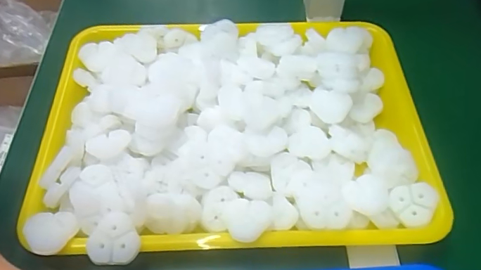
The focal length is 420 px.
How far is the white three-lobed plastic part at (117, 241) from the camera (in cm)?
30.4
